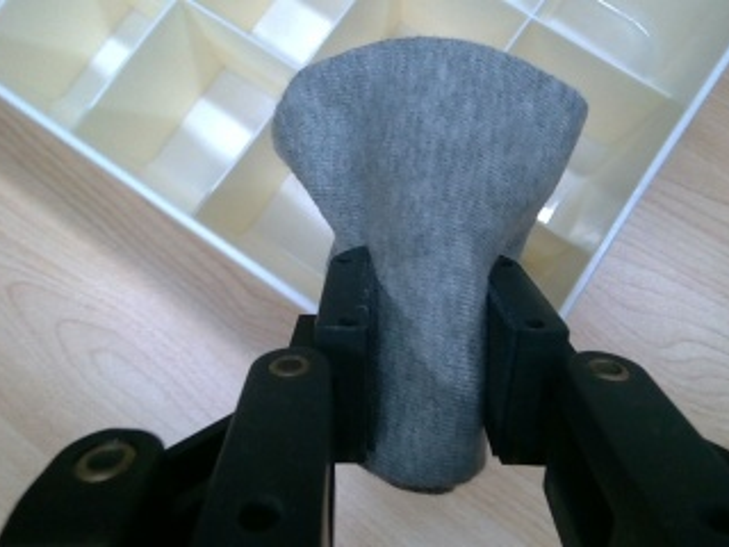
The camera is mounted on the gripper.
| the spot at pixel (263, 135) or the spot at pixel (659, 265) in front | the spot at pixel (263, 135) |
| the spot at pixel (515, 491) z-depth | 20.1 cm |
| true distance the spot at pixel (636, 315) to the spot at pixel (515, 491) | 9.0 cm |
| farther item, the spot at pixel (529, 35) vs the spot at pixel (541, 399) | the spot at pixel (529, 35) |
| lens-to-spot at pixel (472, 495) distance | 20.2 cm |
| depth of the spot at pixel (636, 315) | 20.7 cm |
